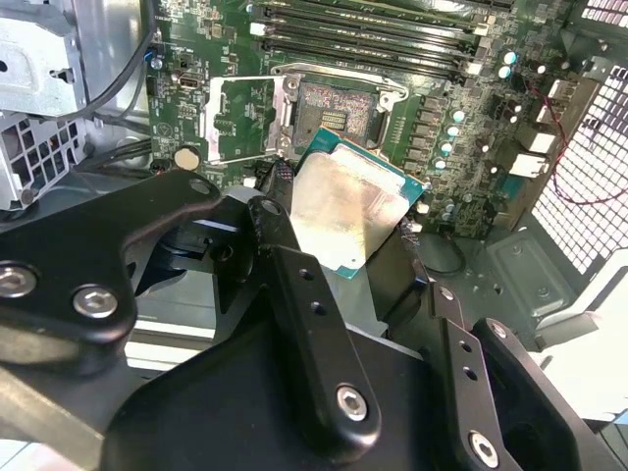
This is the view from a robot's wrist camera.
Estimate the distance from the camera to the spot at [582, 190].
253 millimetres
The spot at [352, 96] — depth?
289 millimetres
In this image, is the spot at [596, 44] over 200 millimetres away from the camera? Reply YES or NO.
YES
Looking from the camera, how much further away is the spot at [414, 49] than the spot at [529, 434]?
180 millimetres
